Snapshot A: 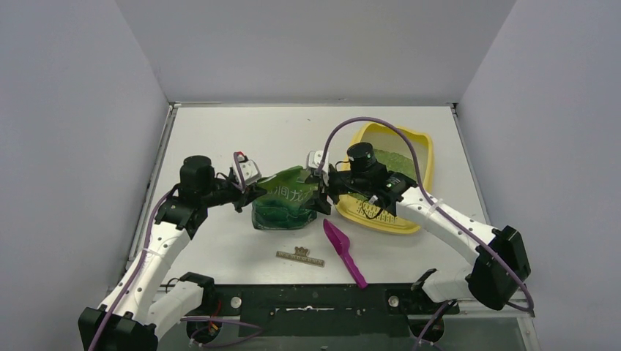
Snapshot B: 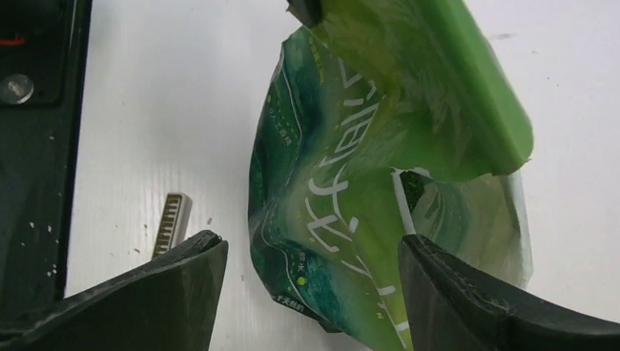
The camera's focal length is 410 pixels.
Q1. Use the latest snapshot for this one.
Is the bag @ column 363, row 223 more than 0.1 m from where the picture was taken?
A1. Yes

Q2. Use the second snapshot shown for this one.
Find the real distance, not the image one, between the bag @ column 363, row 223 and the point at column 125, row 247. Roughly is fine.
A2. About 0.26 m

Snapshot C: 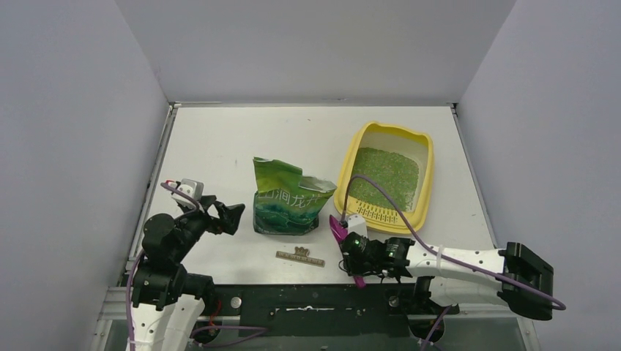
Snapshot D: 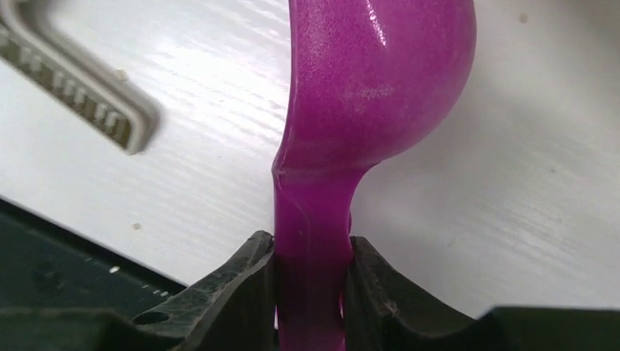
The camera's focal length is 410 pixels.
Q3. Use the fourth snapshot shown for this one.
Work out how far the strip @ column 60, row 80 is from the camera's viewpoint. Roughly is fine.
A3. About 0.15 m

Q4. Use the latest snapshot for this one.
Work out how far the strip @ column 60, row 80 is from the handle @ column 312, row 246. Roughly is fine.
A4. About 0.11 m

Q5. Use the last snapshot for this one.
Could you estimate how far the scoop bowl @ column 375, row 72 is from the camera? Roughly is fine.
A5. About 0.08 m

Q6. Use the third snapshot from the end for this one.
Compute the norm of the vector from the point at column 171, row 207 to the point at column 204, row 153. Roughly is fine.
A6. About 0.06 m

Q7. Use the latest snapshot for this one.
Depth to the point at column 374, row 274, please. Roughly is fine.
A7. About 0.10 m

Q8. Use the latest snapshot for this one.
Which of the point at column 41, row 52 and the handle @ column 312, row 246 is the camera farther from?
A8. The point at column 41, row 52

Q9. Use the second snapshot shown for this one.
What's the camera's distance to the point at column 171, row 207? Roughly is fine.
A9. About 0.35 m

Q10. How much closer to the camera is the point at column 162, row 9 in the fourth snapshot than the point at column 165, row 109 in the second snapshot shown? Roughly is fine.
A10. 0.24 m

